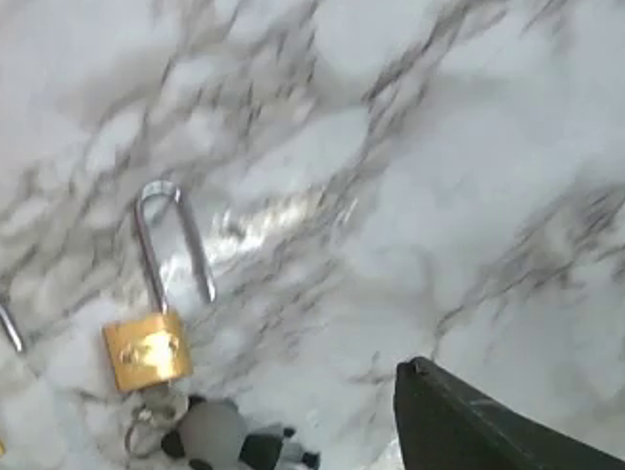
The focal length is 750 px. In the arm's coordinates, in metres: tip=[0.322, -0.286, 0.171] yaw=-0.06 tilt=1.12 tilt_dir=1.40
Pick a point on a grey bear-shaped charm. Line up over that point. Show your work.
Grey bear-shaped charm: at (213, 438)
Spot straight below the gripper: (109, 417)
Offset right in the image ≈ 0.038 m
Offset up in the image ≈ -0.008 m
Image right, in the arm's axes = (cos(yaw), sin(yaw)) = (cos(-0.06), sin(-0.06)) = (0.998, -0.060)
Image up, in the arm's axes = (-sin(yaw), cos(yaw)) = (0.060, 0.998)
Move = offset right * image right + offset up * image up = 0.038 * (0.998, -0.060) + (-0.008) * (0.060, 0.998) = (0.037, -0.010) m
Goal = tip + move = (0.322, -0.286) + (0.037, -0.010) = (0.359, -0.296) m
Distance to move = sqrt(0.037^2 + (-0.010)^2) = 0.038 m
Lined up before the move (within 0.02 m)? 0.038 >= 0.02, so no
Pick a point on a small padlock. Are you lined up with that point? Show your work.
Small padlock: at (150, 352)
Spot straight below the gripper: (109, 417)
Offset right in the image ≈ 0.015 m
Offset up in the image ≈ 0.025 m
Image right, in the arm's axes = (cos(yaw), sin(yaw)) = (cos(-0.06), sin(-0.06)) = (0.998, -0.060)
Image up, in the arm's axes = (-sin(yaw), cos(yaw)) = (0.060, 0.998)
Move = offset right * image right + offset up * image up = 0.015 * (0.998, -0.060) + 0.025 * (0.060, 0.998) = (0.016, 0.024) m
Goal = tip + move = (0.322, -0.286) + (0.016, 0.024) = (0.338, -0.262) m
Distance to move = sqrt(0.016^2 + 0.024^2) = 0.029 m
Lined up (within 0.02 m)? 0.029 >= 0.02, so no
